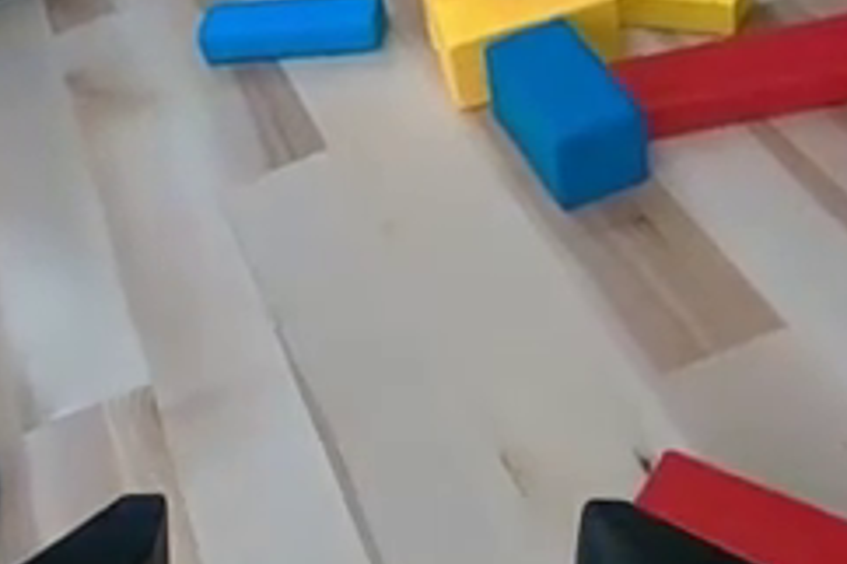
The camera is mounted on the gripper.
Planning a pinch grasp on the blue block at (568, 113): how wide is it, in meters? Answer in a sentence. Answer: Measured across, the blue block at (568, 113) comes to 0.04 meters.
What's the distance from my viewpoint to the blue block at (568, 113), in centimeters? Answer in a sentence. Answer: The distance between the lens and the blue block at (568, 113) is 35 centimeters.
